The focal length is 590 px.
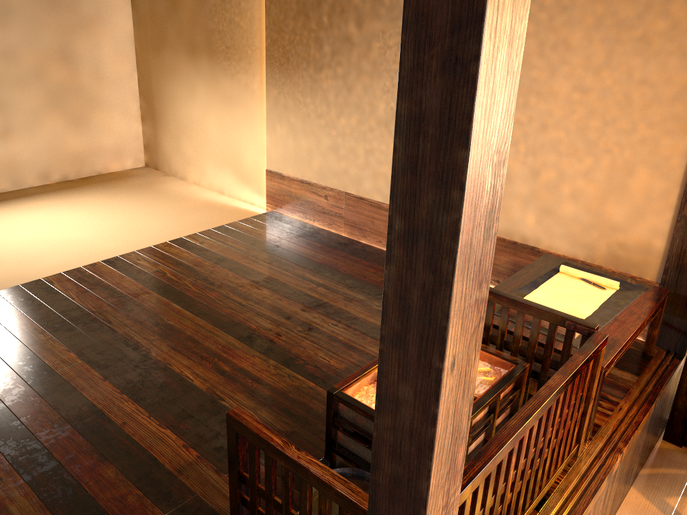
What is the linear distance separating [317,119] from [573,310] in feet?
7.35

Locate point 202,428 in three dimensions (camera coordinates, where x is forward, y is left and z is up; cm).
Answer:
(224, 53, -71)

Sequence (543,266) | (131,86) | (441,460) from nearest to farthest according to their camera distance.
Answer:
(441,460) < (543,266) < (131,86)

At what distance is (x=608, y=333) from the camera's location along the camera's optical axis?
2344mm

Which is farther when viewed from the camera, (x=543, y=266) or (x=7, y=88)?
(x=7, y=88)

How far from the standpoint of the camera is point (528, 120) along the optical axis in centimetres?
309

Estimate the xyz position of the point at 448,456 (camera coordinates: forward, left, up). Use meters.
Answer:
(0.90, -0.16, -0.33)

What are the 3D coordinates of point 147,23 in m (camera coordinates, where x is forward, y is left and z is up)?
(5.12, 1.68, 1.87)

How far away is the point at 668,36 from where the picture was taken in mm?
2578

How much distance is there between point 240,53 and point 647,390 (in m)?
3.51

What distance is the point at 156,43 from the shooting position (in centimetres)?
512

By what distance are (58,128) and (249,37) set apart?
190 cm

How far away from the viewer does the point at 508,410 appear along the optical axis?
225 cm

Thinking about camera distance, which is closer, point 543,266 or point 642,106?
point 642,106

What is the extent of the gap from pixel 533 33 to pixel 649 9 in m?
0.53

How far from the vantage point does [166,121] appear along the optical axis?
5320 mm

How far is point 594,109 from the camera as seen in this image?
2858mm

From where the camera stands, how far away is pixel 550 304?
255cm

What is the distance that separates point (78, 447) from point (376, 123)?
248 centimetres

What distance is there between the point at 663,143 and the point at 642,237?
45cm

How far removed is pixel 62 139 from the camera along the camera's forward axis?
16.6 feet

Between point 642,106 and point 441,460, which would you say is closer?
point 441,460

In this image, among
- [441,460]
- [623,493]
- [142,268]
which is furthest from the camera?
[142,268]
